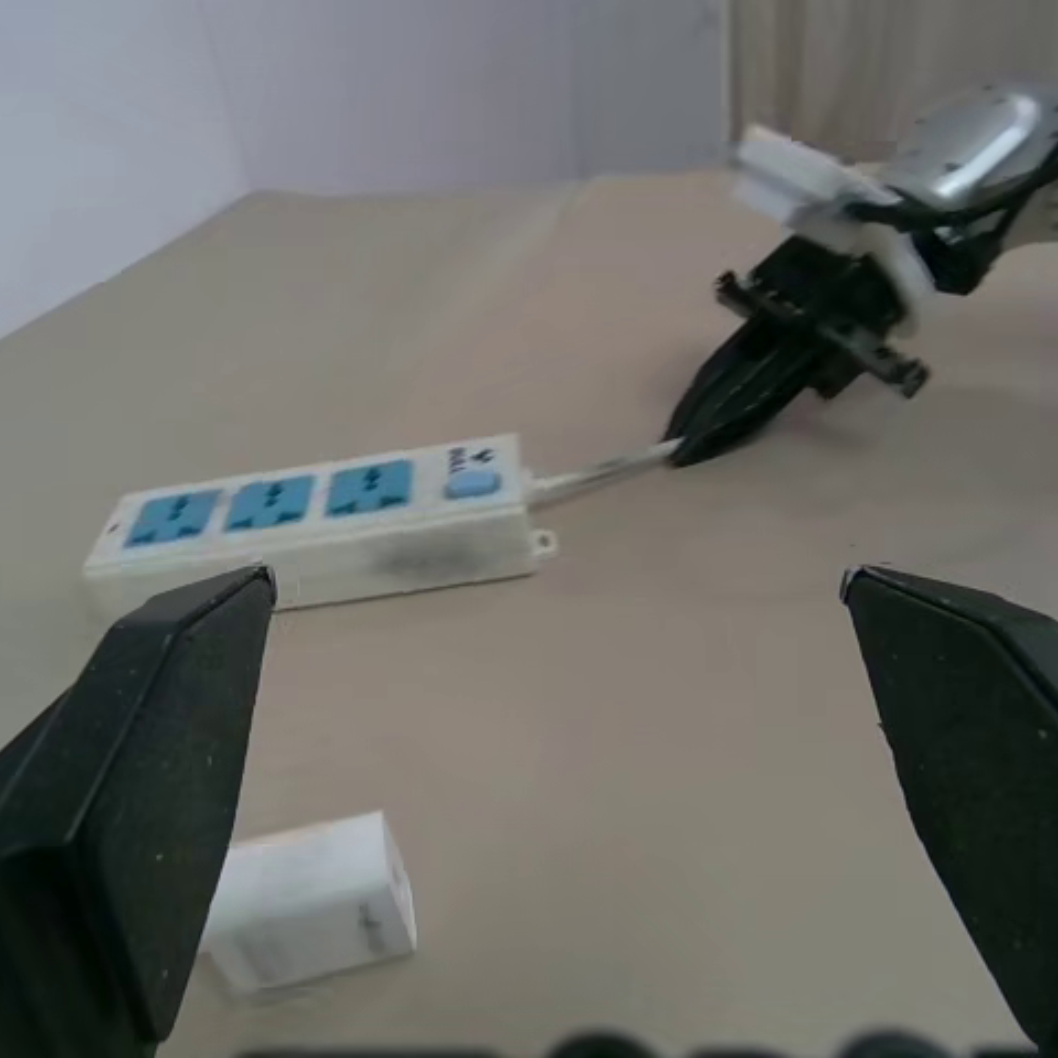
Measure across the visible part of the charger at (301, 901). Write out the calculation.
True size ≈ 3.6 cm
Edge pixels: (286, 831), (319, 977)
Size in pixels = sqrt((319 - 286)^2 + (977 - 831)^2) = 150 px
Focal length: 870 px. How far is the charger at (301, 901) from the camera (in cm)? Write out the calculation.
Distance from the camera = focal length * true size / size in pixels = 870 * 3.6 / 150 = 20.9 cm
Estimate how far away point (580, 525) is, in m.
0.341
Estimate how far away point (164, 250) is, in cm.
80.0
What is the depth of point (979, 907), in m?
0.077
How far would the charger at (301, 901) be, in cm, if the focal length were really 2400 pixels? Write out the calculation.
Distance from the camera = focal length * true size / size in pixels = 2400 * 3.6 / 150 = 57.6 cm
